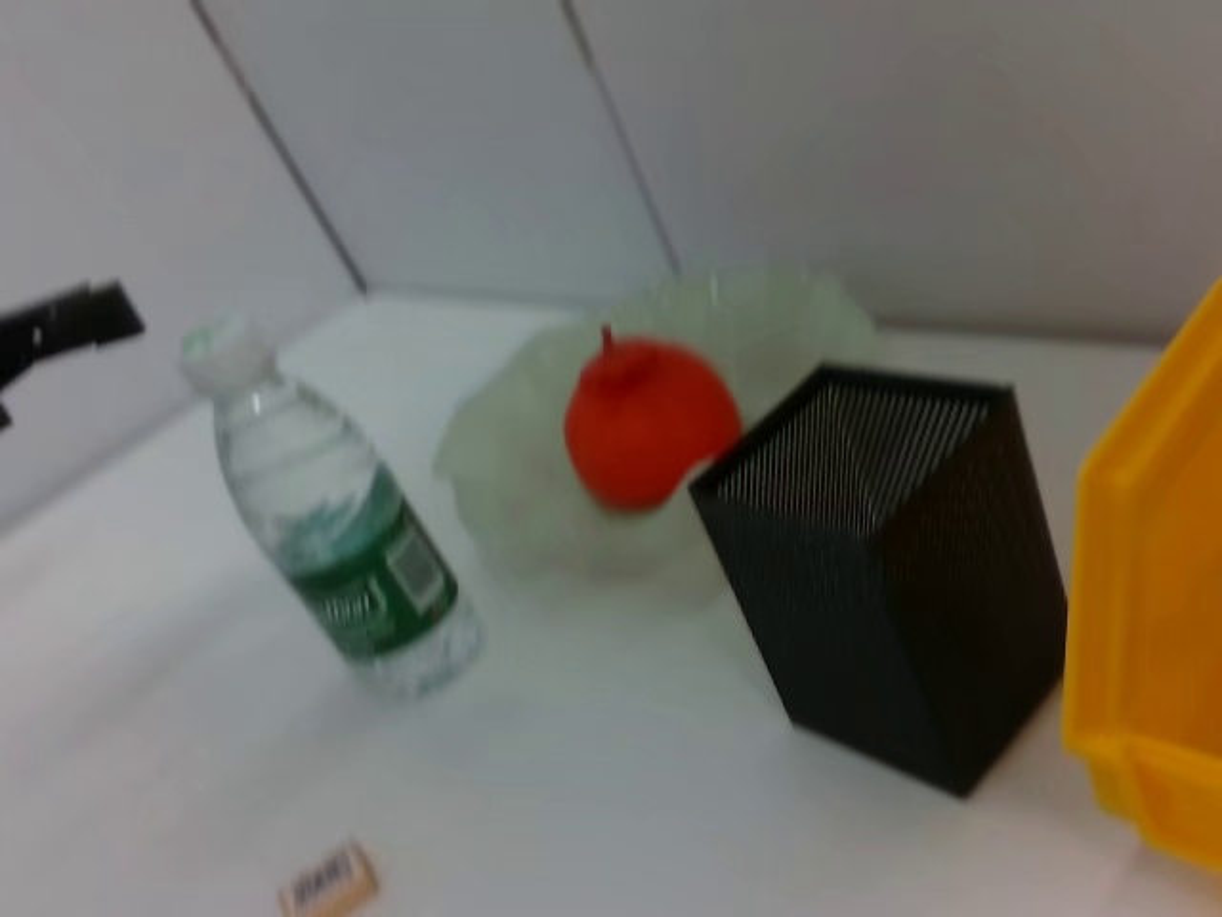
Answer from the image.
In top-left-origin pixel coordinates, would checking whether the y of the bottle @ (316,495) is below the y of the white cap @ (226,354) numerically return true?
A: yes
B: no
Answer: B
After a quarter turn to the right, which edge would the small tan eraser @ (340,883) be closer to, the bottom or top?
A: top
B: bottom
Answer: A
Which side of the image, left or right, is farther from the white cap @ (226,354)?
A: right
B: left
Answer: A
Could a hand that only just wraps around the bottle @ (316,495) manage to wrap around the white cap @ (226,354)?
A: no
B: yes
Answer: B
